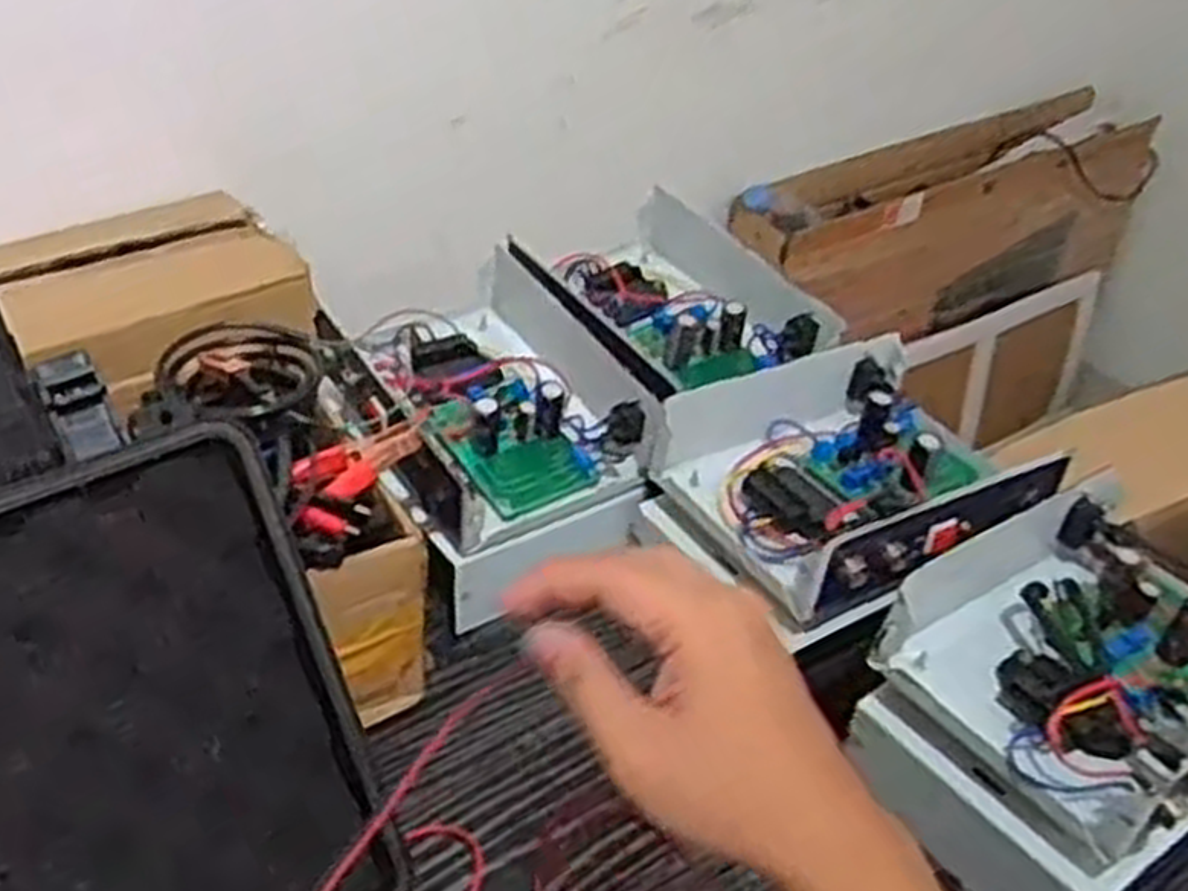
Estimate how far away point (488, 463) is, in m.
0.750
